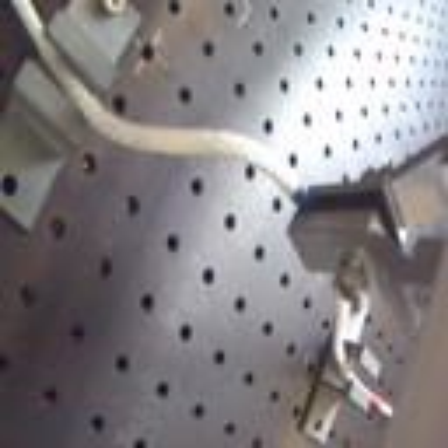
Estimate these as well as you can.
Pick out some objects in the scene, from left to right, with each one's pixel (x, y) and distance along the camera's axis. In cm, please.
- gray metal bracket: [40, 127]; 12.2 cm
- gray metal bracket: [92, 40]; 14.0 cm
- white cable: [131, 134]; 11.7 cm

